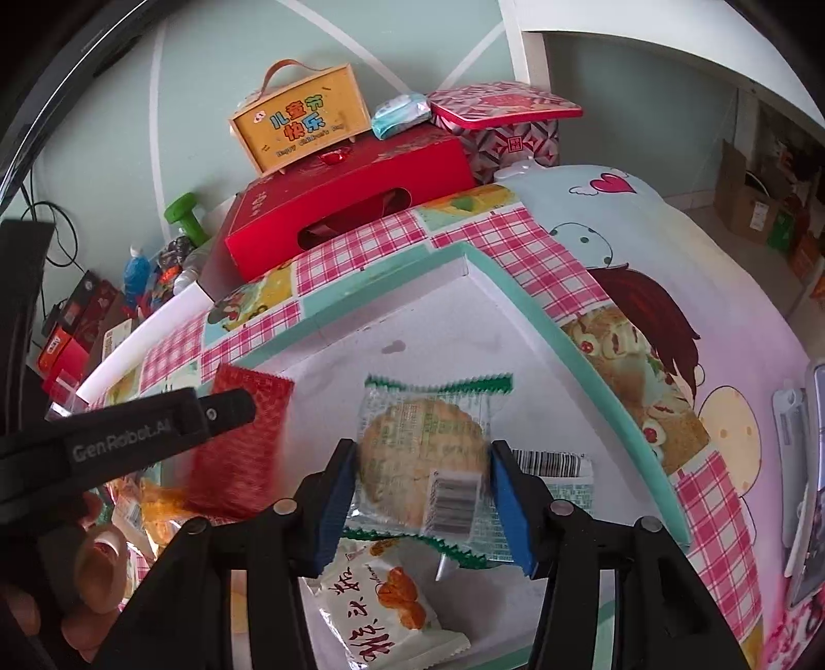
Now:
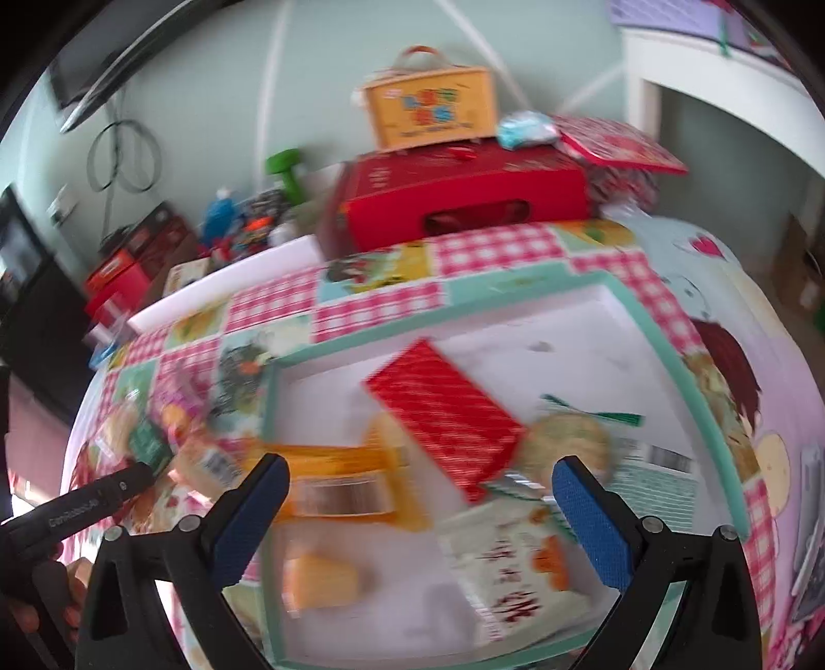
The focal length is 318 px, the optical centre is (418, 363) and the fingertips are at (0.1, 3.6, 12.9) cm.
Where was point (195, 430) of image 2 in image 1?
[123, 488]
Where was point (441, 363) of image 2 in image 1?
[289, 389]
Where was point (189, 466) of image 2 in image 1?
[122, 521]
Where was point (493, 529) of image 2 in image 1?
[344, 559]
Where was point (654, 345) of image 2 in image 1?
[527, 315]
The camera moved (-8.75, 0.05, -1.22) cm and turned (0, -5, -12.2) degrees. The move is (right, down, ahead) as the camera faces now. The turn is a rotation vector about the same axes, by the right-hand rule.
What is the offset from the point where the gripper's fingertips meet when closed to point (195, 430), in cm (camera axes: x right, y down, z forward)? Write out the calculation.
Same point in image 1: (123, 488)
Lens distortion: too large to triangulate
Estimated depth ≈ 21.8 cm
Right of the camera ≈ -18.9 cm
Down from the camera ≈ 5.7 cm
From the fingertips = (right, down, depth) − fingertips = (-18.9, 5.7, 21.8) − (0.1, 3.6, 12.9) = (-19.0, 2.1, 8.9) cm
Would the fingertips close on that exact spot? no
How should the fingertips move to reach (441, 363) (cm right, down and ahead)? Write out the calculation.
Same point in image 1: (289, 389)
Lens distortion: small
Without the rotation = (289, 389) rotated by (0, 5, 12.2) degrees = (318, 364)
Disparity in x = 318 − 441 = -123 px
Pixels from centre = 318 − 418 = -100 px
Depth = (focal length × move right − pixels from centre × move ahead) / disparity = (318 × (-8.75) − (-100) × (-1.22)) / (-123) = (-2782.5 − 122) / (-123) = -2904.5 / (-123) = 23.6 cm
Right of the camera = (x − centre x) × depth / focal length = (441 − 418) × 23.6 / 318 = 1.7 cm
Down from the camera = (y − centre y) × depth / focal length = (363 − 363) × 23.6 / 318 = 0.0 cm
From the fingertips = (right, down, depth) − fingertips = (1.7, 0.0, 23.6) − (0.1, 3.6, 12.9) = (1.6, -3.6, 10.7) cm
Would the fingertips close on that exact spot? no
